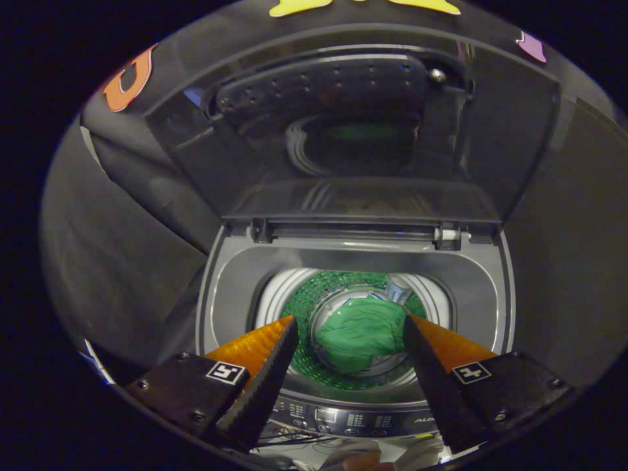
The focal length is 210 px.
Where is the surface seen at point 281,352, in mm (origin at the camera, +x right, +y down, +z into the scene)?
(-23, 80, 107)

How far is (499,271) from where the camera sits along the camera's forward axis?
5.78 inches

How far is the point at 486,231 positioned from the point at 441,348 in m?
0.161

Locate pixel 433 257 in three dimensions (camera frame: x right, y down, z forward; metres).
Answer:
(0.114, 0.025, 0.180)

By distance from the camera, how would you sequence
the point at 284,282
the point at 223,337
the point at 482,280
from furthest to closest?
the point at 284,282, the point at 223,337, the point at 482,280

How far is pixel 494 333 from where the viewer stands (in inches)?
4.68

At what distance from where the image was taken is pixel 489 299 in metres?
0.140

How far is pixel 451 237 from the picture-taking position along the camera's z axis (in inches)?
6.73

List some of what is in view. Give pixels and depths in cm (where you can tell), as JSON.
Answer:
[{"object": "drum", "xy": [302, 307]}, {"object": "washer", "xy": [485, 288], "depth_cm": 14.6}]

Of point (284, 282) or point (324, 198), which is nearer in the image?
point (324, 198)

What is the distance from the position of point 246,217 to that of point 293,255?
0.083 metres

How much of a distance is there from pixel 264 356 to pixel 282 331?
0.032 metres

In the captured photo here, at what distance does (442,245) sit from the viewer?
17.6 cm

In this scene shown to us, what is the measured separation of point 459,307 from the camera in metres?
0.172

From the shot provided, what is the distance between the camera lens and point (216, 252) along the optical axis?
0.829 feet

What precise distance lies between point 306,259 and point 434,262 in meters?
0.140

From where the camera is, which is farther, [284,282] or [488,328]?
[284,282]

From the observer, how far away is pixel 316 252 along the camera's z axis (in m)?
0.224
